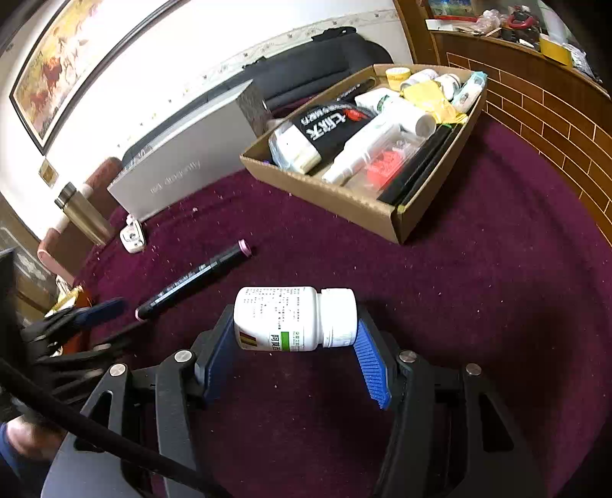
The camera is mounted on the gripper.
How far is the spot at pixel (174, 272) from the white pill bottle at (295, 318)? ~192 millimetres
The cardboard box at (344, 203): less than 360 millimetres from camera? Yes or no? Yes
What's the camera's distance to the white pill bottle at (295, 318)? ~101 millimetres
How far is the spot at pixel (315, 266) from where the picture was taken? ~170 millimetres
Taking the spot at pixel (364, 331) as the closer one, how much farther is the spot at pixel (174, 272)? ~145 millimetres
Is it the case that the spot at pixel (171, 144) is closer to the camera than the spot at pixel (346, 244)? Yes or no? No
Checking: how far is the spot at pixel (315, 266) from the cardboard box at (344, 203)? ~49 millimetres
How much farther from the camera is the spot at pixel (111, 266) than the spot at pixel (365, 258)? ~189 millimetres
